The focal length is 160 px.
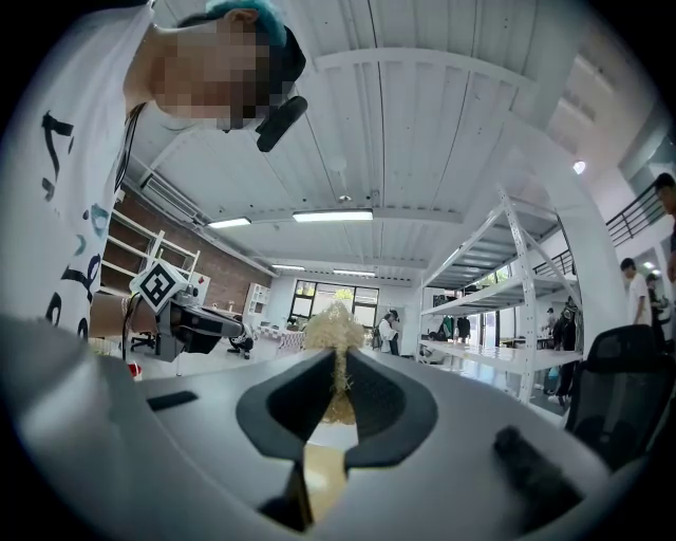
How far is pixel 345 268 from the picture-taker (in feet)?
15.595

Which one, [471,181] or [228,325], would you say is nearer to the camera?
[228,325]

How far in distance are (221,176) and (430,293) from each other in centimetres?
651.2

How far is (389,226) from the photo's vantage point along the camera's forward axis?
111.98 inches

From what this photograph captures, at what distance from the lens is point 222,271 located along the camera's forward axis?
4350mm

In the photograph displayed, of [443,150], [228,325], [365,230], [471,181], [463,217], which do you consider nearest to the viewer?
[228,325]

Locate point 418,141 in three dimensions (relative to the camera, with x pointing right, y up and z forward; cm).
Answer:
(80.0, 132.7, 127.4)

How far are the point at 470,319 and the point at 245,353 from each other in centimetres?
727.5

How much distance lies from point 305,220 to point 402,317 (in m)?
4.249

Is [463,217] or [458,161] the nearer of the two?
[458,161]

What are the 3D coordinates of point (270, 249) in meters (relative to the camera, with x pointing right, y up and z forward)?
(-2.190, 0.628, 4.715)

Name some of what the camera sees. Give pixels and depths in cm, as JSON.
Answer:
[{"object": "tan sponge", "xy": [335, 329], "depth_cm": 11.6}]

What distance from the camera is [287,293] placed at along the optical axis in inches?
201.14

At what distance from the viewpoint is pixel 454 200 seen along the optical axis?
188.2 centimetres

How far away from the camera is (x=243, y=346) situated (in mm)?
2908

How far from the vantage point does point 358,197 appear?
7.377 feet

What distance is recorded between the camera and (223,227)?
3676 mm

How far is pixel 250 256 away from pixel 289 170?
3.802 meters
